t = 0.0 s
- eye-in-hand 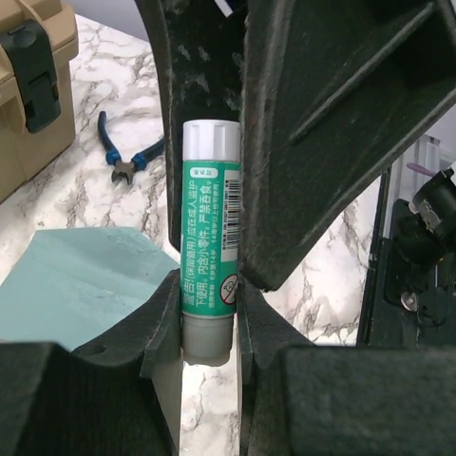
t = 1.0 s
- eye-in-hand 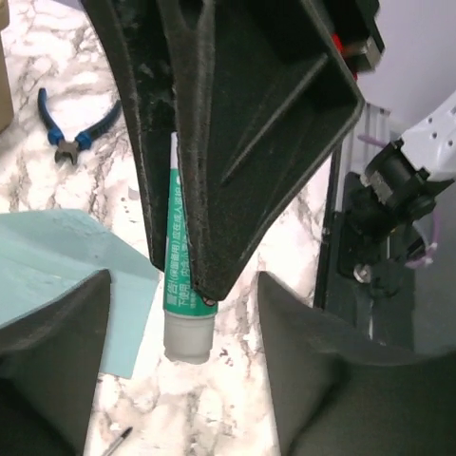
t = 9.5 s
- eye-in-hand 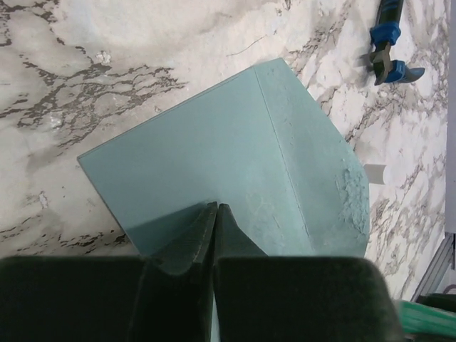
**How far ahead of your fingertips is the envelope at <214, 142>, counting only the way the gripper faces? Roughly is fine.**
28mm

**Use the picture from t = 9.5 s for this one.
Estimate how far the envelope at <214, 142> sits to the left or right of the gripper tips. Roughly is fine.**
left 2mm

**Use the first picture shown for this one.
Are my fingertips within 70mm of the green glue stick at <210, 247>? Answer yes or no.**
yes

